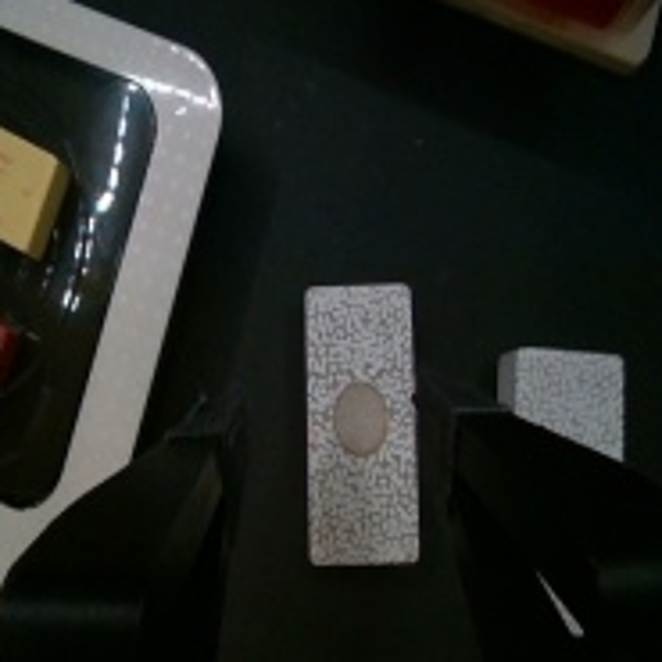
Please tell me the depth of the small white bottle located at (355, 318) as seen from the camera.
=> Not in frame.
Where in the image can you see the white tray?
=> (162, 277)
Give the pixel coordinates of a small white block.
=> (574, 395)
